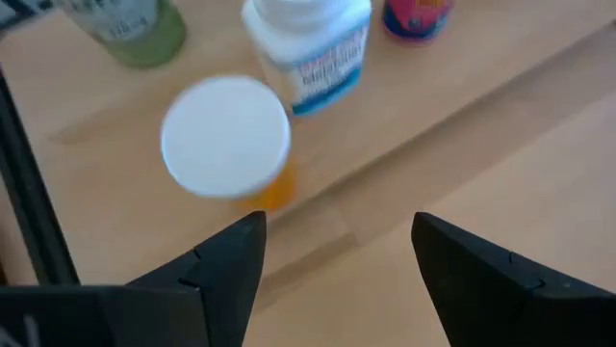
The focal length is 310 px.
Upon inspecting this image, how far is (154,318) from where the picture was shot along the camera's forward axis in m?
0.05

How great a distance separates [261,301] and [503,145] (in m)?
0.20

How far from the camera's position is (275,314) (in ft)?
0.65

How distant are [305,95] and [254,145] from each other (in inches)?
2.10

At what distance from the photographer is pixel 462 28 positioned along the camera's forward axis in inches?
7.38

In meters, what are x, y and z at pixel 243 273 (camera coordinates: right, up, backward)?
(-0.018, -0.027, -0.086)

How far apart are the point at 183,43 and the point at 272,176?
131 millimetres

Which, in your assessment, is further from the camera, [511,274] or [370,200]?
[370,200]

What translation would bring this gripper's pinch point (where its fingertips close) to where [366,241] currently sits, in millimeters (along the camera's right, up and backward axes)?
(27, -24, -97)

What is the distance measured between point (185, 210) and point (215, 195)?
0.07 m

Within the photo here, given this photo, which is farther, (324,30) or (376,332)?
(376,332)

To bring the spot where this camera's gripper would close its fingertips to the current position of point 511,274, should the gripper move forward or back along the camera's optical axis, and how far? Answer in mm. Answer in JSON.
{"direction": "back", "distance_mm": 44}

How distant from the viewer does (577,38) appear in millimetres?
186

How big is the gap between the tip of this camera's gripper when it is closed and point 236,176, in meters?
0.04

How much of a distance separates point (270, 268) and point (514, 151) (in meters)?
0.18

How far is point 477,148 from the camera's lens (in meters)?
0.22

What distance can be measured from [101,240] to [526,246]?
0.26m

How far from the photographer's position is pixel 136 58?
171 mm

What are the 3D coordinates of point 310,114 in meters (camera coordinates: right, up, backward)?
(0.000, 0.034, -0.173)

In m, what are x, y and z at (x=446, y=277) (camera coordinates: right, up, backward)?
(0.038, -0.028, -0.086)

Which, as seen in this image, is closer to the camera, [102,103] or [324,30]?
[324,30]

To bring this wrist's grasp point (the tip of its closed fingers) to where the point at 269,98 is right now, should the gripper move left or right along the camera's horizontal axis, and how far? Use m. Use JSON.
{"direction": "left", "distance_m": 0.025}

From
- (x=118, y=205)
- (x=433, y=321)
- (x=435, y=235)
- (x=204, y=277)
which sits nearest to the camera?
(x=204, y=277)

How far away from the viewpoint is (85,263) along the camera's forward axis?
0.534 feet

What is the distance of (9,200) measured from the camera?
0.20m

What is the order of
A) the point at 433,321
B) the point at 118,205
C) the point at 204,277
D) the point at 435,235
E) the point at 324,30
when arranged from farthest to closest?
1. the point at 433,321
2. the point at 118,205
3. the point at 324,30
4. the point at 435,235
5. the point at 204,277

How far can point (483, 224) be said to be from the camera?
205 millimetres
